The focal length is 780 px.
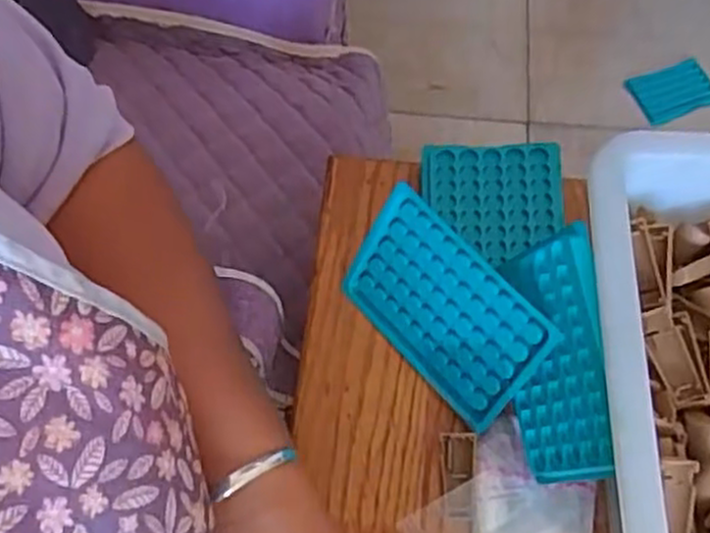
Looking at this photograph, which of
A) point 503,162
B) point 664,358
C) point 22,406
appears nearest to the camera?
point 22,406

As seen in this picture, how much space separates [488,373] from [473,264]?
66 millimetres

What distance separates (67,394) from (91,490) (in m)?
0.028

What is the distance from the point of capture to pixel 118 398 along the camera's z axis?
229 mm

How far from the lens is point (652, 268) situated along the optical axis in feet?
1.426

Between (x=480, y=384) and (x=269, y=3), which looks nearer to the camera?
(x=480, y=384)

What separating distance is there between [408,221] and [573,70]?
950 millimetres

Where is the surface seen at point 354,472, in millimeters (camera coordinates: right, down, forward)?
(0, 127, 478)

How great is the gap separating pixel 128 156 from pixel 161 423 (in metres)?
0.173

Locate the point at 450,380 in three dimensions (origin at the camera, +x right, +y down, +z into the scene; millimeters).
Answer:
(59, 70, 484)

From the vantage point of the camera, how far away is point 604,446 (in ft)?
1.317

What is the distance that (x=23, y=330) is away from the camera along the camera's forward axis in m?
0.209

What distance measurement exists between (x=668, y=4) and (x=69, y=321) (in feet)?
4.110

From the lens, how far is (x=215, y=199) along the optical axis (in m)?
0.644

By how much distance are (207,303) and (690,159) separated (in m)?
0.273

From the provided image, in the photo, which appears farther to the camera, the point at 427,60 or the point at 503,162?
the point at 427,60

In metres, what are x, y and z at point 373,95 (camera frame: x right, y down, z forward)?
(0.017, -0.161, 0.736)

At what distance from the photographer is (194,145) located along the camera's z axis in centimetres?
66.7

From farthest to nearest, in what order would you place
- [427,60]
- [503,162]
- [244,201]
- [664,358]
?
[427,60] > [244,201] > [503,162] > [664,358]

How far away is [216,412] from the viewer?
331 millimetres

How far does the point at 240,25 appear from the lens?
72.2cm

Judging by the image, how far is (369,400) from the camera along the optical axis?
1.611ft

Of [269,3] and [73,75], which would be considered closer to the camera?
[73,75]
